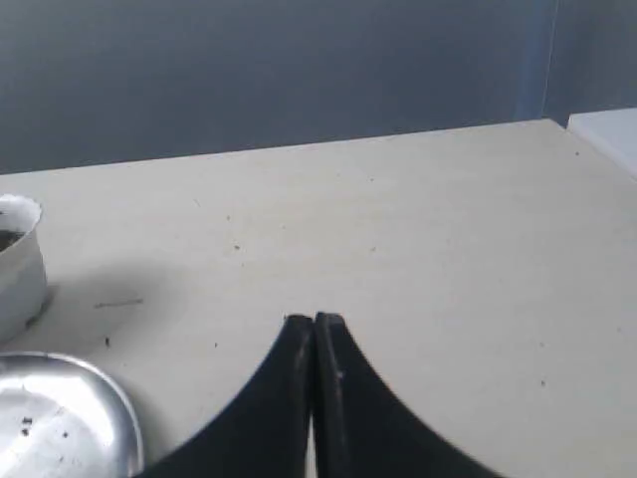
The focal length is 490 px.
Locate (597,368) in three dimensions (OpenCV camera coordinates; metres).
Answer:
(0.188, 0.101, 0.332)

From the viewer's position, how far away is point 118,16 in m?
0.836

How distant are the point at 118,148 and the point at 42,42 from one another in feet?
0.717

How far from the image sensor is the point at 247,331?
0.387 meters

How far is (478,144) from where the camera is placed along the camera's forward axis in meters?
0.631

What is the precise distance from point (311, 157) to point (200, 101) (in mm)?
383

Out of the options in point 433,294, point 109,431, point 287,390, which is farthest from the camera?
point 433,294

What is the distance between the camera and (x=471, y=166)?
0.583 meters

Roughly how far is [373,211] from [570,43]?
2.040 feet

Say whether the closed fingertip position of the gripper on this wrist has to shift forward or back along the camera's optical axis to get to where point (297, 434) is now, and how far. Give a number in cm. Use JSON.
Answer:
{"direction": "back", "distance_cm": 5.1}

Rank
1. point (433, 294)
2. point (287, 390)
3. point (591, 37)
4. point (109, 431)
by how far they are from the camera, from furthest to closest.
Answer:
point (591, 37) > point (433, 294) > point (109, 431) > point (287, 390)

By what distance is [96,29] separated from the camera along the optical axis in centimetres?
84.3

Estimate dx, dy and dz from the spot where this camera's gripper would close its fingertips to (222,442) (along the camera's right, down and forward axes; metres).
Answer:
(-0.012, -0.002, -0.054)

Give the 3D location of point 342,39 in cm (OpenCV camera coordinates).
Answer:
(4.6, -32.3, 88.6)

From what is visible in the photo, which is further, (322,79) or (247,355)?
(322,79)

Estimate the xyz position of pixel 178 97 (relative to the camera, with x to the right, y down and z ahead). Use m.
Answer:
(-0.258, -0.227, 0.918)

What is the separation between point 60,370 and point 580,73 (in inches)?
37.52

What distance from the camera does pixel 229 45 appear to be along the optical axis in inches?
34.53

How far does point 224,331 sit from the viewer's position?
0.389 m

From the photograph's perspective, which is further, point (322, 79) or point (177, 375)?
point (322, 79)

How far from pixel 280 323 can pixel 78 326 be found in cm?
16.8

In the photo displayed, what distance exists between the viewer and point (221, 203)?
0.561 m

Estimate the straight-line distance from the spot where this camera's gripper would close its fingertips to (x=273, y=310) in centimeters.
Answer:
29.0

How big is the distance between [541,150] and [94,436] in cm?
55.0

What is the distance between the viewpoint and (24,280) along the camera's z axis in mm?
385

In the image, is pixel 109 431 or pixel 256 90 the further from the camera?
pixel 256 90

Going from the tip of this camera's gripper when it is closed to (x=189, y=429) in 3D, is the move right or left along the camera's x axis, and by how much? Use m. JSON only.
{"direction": "left", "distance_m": 0.081}
